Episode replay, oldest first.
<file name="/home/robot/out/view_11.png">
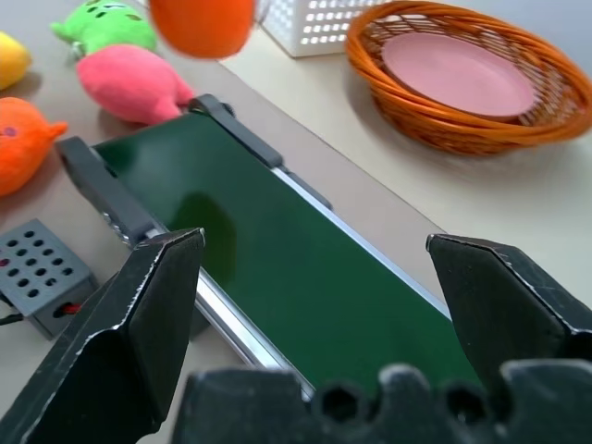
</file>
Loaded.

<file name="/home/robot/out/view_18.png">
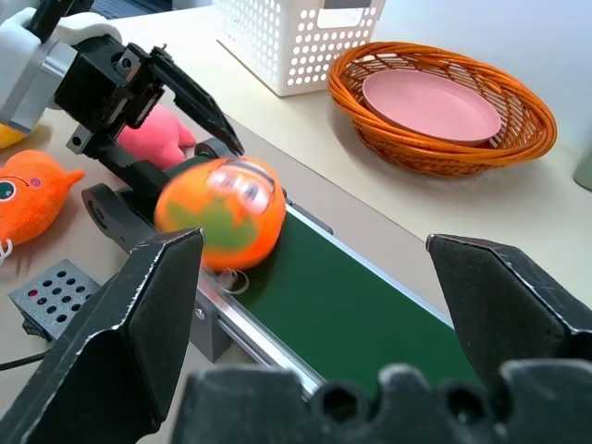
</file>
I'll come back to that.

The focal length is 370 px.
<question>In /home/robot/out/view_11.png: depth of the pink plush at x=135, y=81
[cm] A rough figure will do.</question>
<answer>Approximately 30cm</answer>
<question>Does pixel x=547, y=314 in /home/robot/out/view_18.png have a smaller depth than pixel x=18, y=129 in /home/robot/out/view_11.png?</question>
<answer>Yes</answer>
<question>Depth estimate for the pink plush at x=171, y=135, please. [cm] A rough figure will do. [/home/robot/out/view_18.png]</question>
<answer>Approximately 36cm</answer>
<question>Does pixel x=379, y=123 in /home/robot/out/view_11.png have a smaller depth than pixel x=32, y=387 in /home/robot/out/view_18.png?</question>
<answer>No</answer>
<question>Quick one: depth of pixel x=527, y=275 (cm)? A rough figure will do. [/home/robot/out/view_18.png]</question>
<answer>Approximately 7cm</answer>
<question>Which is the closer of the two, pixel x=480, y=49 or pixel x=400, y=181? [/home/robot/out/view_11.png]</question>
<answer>Pixel x=400, y=181</answer>
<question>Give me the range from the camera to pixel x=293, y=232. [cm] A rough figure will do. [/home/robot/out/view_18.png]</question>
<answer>Approximately 25cm</answer>
